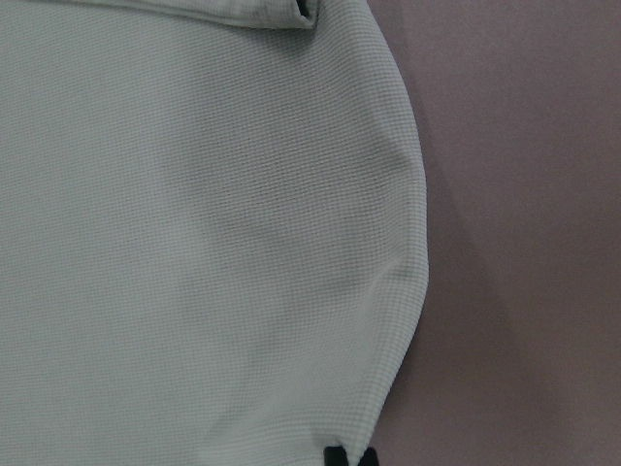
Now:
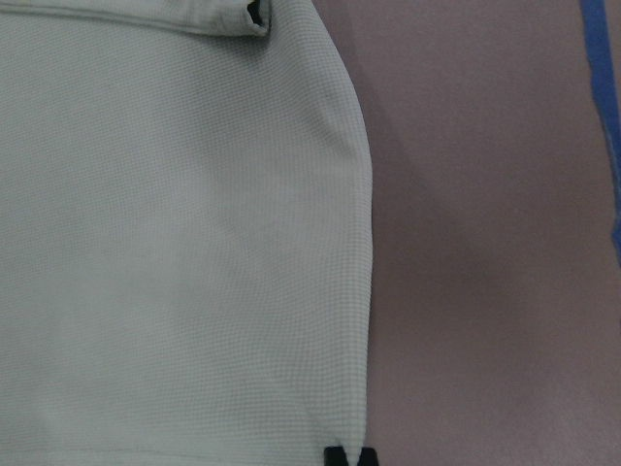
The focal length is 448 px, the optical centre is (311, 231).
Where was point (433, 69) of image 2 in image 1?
[498, 73]
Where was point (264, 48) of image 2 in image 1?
[309, 42]
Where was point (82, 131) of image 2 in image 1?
[101, 125]
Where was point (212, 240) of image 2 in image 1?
[238, 251]
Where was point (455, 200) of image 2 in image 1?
[519, 218]
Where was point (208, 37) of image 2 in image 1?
[247, 30]
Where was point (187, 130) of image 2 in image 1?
[218, 129]
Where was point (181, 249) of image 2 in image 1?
[203, 259]
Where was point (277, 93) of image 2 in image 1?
[321, 92]
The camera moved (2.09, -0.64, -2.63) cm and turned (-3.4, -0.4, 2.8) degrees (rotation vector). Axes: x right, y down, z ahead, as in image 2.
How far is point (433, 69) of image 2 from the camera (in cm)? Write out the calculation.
Match in image 1: (498, 73)
Lens distortion: small
Corrected for the turn = (498, 73) rotated by (3.4, 0.4, -2.8) degrees = (497, 33)
Shift in x = 497 − 433 = 64 px
Pixels from centre = 497 − 311 = 186 px
Depth = (focal length × move right − pixels from centre × move ahead) ÷ shift = (448 × 2.09 − 186 × (-2.63)) ÷ 64 = (936.32 − (-489.18)) ÷ 64 = 1425.5 ÷ 64 = 22.3 cm
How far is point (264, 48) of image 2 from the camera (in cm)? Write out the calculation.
Match in image 1: (309, 42)
Lens distortion: small
Corrected for the turn = (309, 42) rotated by (3.4, 0.4, -2.8) degrees = (302, 10)
Shift in x = 302 − 264 = 38 px
Pixels from centre = 302 − 311 = -9 px
Depth = (focal length × move right − pixels from centre × move ahead) ÷ shift = (448 × 2.09 − (-9) × (-2.63)) ÷ 38 = (936.32 − 23.67) ÷ 38 = 912.65 ÷ 38 = 24.0 cm
